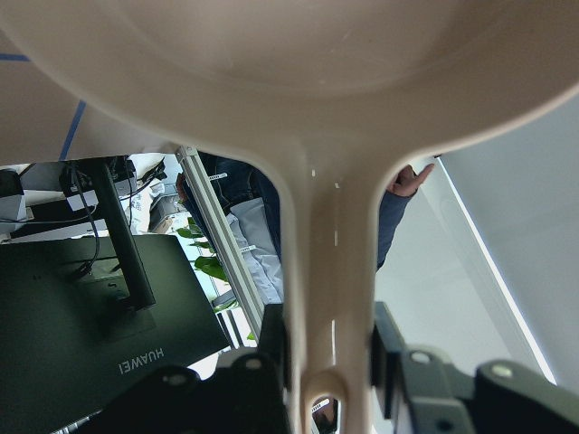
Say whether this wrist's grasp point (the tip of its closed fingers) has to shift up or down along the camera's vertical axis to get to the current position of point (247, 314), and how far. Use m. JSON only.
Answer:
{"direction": "down", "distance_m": 0.142}

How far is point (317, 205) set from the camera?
133 millimetres

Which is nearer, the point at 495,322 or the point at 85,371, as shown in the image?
the point at 85,371

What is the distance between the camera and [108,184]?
0.814 m

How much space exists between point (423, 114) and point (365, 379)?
0.092 m

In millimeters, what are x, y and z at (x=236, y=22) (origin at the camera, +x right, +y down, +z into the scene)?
(-24, -78, 170)

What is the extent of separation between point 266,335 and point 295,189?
0.148 feet

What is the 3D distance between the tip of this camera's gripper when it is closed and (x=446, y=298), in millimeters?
1793

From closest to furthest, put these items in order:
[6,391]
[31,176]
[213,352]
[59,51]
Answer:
[59,51]
[6,391]
[31,176]
[213,352]

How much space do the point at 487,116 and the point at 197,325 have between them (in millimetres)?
892

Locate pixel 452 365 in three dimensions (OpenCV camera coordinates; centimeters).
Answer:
(3.9, 3.7, 10.5)

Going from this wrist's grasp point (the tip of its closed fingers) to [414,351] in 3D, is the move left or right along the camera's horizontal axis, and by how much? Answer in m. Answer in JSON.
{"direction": "right", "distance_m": 0.020}

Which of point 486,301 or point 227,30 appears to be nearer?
point 227,30

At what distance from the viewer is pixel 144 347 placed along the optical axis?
802 mm

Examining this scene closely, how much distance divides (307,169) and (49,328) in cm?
70.8

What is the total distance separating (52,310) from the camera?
0.700m

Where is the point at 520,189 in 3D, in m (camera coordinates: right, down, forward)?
(0.854, -0.102, 1.609)

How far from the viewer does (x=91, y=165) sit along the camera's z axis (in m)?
0.798

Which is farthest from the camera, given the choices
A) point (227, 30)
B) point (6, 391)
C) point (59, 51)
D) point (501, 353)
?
point (501, 353)

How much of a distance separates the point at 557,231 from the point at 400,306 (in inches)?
29.37

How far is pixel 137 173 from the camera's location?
0.984 m

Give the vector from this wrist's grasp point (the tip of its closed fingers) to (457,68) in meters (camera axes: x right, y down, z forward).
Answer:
(0.053, -0.098, 0.010)

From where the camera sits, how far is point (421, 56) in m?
0.177

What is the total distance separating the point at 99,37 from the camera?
0.469 feet

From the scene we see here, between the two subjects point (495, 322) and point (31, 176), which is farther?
point (495, 322)

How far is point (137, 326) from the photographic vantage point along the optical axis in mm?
815

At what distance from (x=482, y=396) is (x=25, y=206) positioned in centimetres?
91.3
